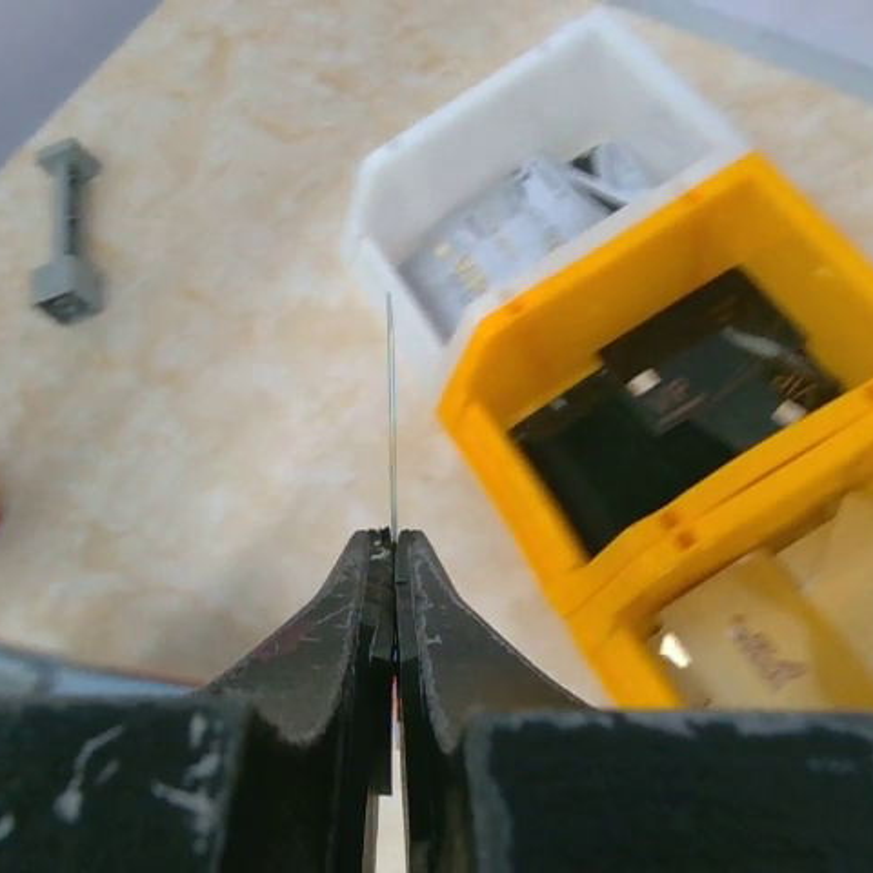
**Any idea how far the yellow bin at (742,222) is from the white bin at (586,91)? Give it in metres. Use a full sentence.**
The distance from the yellow bin at (742,222) to the white bin at (586,91) is 0.117m.

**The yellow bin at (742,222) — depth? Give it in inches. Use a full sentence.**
Measured from the camera, the yellow bin at (742,222) is 14.0in away.

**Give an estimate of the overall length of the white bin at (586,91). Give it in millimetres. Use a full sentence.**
The true length of the white bin at (586,91), not its pixel size, is 180mm.

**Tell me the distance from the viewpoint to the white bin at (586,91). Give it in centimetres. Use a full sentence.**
The distance from the camera to the white bin at (586,91) is 41.1cm.

